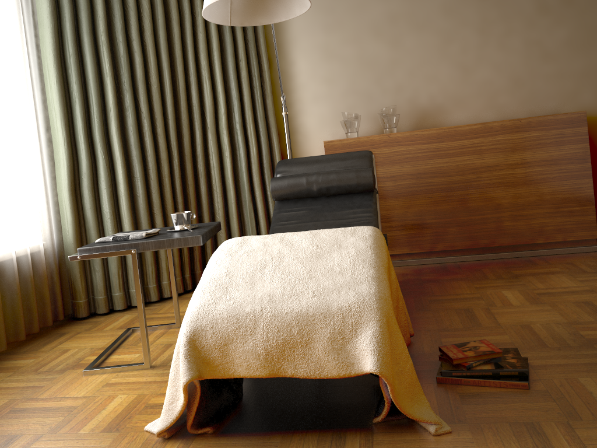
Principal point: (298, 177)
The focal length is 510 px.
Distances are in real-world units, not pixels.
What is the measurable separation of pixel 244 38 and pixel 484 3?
5.74ft

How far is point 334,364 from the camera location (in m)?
1.39

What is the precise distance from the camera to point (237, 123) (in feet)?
11.9

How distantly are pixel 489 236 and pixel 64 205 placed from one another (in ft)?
8.64

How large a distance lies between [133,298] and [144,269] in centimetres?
19

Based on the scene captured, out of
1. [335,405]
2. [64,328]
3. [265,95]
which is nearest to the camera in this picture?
[335,405]

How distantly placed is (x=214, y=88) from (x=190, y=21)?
467mm

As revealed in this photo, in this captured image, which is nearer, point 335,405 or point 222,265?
point 335,405

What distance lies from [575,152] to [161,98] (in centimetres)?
266

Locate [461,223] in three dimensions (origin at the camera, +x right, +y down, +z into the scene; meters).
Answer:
(1.07, 0.30, 3.39)

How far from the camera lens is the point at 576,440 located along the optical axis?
129 cm

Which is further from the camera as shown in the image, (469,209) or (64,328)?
(469,209)

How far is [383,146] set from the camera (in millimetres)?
3449

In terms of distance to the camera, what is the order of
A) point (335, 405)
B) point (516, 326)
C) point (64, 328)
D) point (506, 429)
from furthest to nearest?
1. point (64, 328)
2. point (516, 326)
3. point (335, 405)
4. point (506, 429)

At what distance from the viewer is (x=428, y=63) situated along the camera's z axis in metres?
3.80

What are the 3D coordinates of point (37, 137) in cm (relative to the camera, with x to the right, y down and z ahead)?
(-144, -22, 285)

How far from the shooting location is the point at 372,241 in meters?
1.72

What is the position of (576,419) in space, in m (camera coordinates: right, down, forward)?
(0.75, 0.65, 1.39)

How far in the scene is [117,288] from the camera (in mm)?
3043

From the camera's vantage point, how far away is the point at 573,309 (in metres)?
2.25

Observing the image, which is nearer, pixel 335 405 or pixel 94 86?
pixel 335 405

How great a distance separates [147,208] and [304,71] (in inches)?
63.1

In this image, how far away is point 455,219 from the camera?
134 inches
